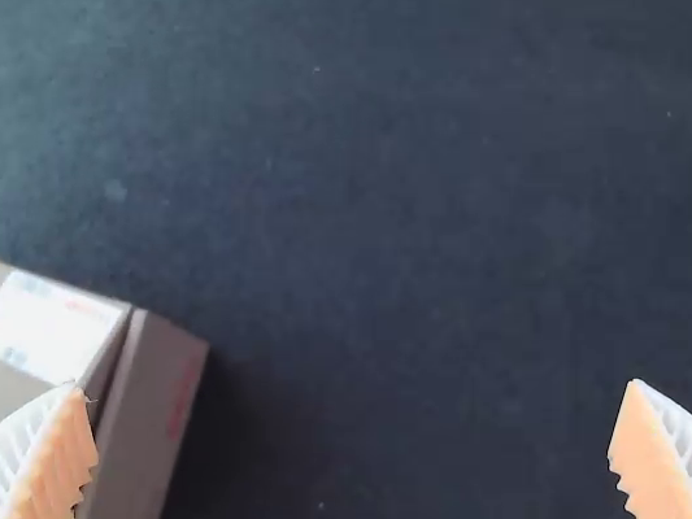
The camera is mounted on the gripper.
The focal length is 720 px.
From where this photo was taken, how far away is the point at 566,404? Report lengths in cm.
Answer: about 34.4 cm
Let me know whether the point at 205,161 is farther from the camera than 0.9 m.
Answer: no
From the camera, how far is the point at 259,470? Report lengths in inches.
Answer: about 14.0 in
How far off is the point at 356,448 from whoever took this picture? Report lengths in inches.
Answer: about 13.9 in
